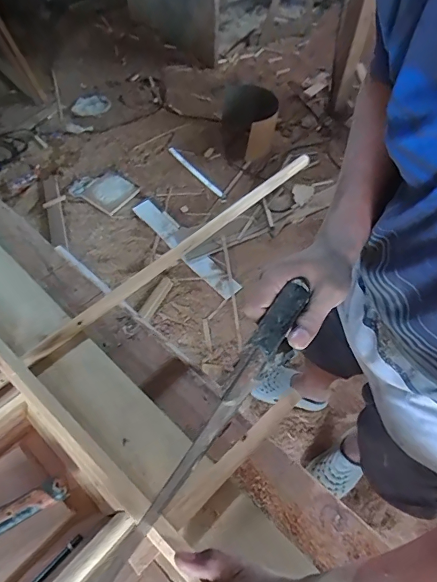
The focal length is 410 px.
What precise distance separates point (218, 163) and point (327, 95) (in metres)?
0.897

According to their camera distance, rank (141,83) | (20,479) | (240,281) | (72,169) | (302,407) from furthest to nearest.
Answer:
(141,83) > (72,169) > (240,281) > (302,407) > (20,479)

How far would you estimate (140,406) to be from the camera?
0.514 m

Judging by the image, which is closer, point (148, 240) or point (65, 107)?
point (148, 240)

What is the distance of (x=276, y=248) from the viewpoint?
181.8 centimetres

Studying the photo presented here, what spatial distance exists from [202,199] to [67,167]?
73.0 centimetres

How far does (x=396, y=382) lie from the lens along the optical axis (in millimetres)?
568

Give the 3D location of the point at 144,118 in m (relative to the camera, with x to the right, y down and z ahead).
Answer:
(-0.405, -0.944, 2.249)

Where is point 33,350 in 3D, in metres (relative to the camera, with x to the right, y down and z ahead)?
(-0.242, 0.078, 0.538)

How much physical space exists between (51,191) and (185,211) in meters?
0.671

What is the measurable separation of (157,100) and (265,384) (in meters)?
1.778

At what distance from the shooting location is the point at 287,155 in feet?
7.140

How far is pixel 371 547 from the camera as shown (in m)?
0.508

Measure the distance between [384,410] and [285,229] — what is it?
131.3cm

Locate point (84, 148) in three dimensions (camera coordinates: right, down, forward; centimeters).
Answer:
(-70.2, -74.4, 214.7)

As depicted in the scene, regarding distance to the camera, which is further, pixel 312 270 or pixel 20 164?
pixel 20 164

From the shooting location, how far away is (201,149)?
210.6 centimetres

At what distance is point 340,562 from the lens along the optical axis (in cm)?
50.0

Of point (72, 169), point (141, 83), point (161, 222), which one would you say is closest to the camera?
point (161, 222)

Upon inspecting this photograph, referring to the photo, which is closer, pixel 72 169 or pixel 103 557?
pixel 103 557

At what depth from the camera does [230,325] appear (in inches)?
61.86

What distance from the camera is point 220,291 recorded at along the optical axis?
165.5 centimetres

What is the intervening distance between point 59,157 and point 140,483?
205.6cm
